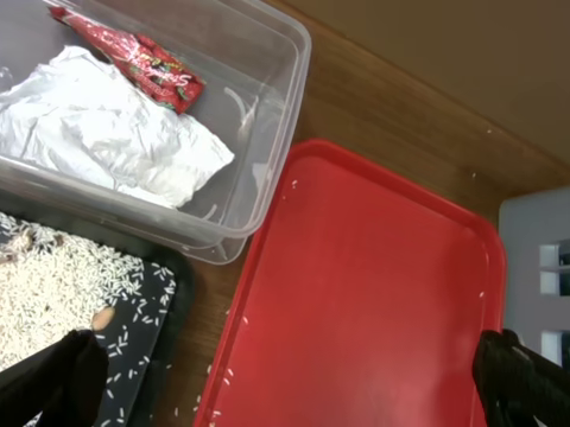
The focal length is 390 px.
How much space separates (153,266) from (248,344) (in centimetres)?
10.5

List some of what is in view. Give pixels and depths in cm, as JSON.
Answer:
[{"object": "bins", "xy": [265, 71], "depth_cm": 37.0}]

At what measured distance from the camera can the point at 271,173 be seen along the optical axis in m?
0.265

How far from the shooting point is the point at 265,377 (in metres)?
0.331

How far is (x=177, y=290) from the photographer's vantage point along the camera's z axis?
1.051 feet

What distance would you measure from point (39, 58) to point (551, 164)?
0.637m

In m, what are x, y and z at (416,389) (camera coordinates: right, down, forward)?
(0.131, 0.176, 0.380)

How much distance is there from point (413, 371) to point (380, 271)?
105 mm

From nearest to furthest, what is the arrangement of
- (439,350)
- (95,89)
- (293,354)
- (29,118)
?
(29,118) < (95,89) < (293,354) < (439,350)

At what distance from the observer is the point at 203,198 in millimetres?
345

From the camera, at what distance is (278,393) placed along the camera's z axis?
33.1 cm

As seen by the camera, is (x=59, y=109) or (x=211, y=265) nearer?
(x=59, y=109)

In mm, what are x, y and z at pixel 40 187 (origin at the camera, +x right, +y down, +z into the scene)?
(-180, -19, 284)

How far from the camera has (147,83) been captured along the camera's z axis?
336 millimetres

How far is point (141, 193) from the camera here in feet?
1.027

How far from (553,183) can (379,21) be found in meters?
0.345

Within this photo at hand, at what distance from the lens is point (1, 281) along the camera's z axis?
278 mm

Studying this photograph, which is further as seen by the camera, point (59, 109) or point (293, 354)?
point (293, 354)
